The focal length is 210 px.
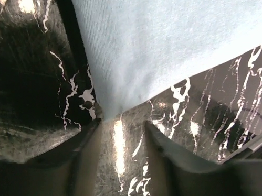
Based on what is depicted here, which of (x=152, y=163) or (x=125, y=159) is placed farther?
(x=125, y=159)

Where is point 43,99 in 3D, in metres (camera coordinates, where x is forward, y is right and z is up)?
(0.119, -0.052, -0.001)

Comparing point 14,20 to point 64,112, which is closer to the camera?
point 14,20

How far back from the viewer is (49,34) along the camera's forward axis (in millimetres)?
107

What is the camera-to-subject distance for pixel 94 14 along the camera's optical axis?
0.108 meters

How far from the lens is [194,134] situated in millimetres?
248

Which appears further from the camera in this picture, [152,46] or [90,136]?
[152,46]

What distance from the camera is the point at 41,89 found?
0.116 m

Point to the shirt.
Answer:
(166, 34)

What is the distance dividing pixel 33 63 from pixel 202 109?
187 millimetres

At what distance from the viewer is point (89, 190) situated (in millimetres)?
103

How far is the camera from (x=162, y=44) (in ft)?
0.446

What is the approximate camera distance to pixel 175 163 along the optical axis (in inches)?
2.92

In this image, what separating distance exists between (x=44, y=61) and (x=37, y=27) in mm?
18

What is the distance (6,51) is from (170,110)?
0.478 feet

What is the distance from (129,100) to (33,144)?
0.227 ft

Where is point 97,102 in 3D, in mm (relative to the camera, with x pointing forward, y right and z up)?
(142, -23, -3)

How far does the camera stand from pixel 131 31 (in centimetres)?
12.0
